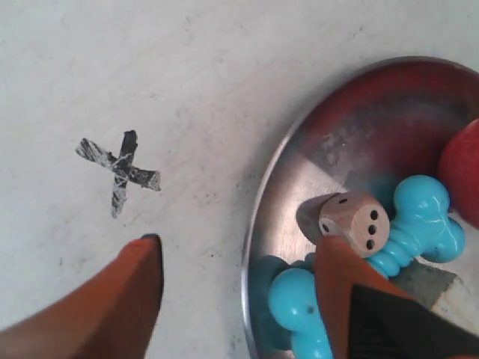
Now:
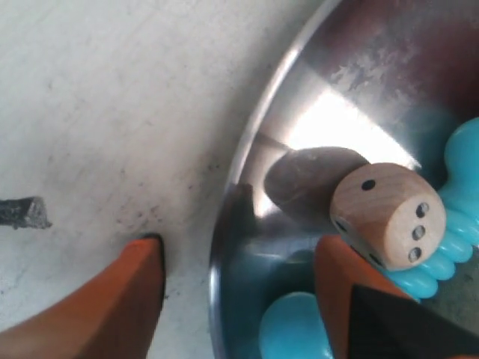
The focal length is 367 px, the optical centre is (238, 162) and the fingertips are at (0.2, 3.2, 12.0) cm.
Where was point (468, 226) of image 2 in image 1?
[408, 241]
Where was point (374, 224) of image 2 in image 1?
[345, 218]
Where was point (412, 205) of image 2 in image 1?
[367, 209]
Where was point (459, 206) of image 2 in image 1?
[403, 228]
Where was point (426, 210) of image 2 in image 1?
[376, 215]
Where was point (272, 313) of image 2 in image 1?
[278, 280]
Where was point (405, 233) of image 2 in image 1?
[364, 228]
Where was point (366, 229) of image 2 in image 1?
[340, 222]
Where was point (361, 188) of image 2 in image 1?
[338, 202]
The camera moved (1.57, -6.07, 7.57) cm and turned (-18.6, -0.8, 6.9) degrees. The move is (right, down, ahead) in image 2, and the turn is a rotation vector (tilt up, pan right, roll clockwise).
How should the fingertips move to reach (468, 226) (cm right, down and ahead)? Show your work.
Same point in image 1: (408, 241)
Lens distortion: small
Without the rotation = (408, 241) rotated by (18.6, 0.8, -6.9) degrees = (414, 100)
Parallax in y = 100 - 226 = -126 px
Pixels from centre = 100 - 162 = -62 px
Depth = (focal length × move down - pixels from centre × move ahead) / parallax = (367 × (-6.07) - (-62) × 7.57) / (-126) = (-2227.69 - (-469.34)) / (-126) = -1758.35 / (-126) = 14.0 cm
Right of the camera ≈ 8.6 cm
Down from the camera ≈ 2.4 cm
Offset = (right, down, depth) - fingertips = (8.6, 2.4, 14.0) - (0.2, 3.2, 12.0) = (8.4, -0.8, 2.0) cm
Would closing now pinch that exact spot? no
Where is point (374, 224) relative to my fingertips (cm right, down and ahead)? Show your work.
Same point in image 1: (345, 218)
Lens distortion: small
Without the rotation = (345, 218) rotated by (18.6, 0.8, -6.9) degrees = (350, 84)
Parallax in y = 84 - 224 = -140 px
Pixels from centre = 84 - 162 = -78 px
Depth = (focal length × move down - pixels from centre × move ahead) / parallax = (367 × (-6.07) - (-78) × 7.57) / (-140) = (-2227.69 - (-590.46)) / (-140) = -1637.23 / (-140) = 11.7 cm
Right of the camera = (x - centre x) × depth / focal length = (374 - 238) × 11.7 / 367 = 4.3 cm
Down from the camera = (y - centre y) × depth / focal length = (224 - 162) × 11.7 / 367 = 2.0 cm
Offset = (right, down, depth) - fingertips = (4.3, 2.0, 11.7) - (0.2, 3.2, 12.0) = (4.1, -1.2, -0.3) cm
Would closing now pinch that exact spot? maybe
